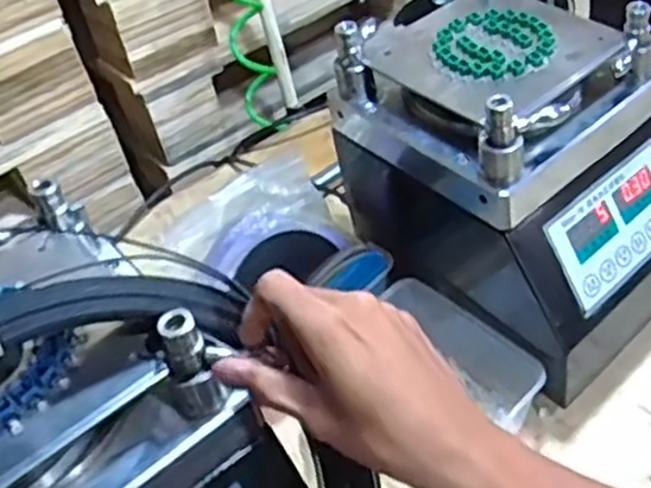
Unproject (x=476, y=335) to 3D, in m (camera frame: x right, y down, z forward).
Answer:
(0.139, 0.082, 0.717)

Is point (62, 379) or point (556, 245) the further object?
point (556, 245)

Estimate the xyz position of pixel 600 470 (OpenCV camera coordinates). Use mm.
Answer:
(234, 191, 663)

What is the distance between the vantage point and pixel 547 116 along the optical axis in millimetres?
574

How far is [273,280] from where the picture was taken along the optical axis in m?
0.43

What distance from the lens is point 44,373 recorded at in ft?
1.58

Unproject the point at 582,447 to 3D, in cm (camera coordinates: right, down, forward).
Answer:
(22.2, 17.4, 67.5)

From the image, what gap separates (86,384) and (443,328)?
36.3 cm

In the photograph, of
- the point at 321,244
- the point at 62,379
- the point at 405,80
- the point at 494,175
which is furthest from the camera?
the point at 321,244

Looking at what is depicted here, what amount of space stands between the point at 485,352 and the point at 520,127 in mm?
236

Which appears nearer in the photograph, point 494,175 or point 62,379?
point 62,379

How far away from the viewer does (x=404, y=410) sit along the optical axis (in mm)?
398

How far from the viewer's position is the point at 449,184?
628 millimetres

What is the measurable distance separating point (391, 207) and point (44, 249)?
0.34 meters

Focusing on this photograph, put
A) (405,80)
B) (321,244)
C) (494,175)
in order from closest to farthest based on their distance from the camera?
(494,175), (405,80), (321,244)

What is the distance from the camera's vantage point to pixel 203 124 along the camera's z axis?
117.1cm

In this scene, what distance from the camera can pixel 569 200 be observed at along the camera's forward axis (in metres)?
0.62

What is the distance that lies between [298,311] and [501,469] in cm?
12.6

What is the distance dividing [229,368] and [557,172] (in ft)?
1.04

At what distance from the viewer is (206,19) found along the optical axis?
104.0 centimetres

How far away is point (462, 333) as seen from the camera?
0.73 m

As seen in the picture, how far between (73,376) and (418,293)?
0.36 meters

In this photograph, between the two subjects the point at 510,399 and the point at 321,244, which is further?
the point at 321,244
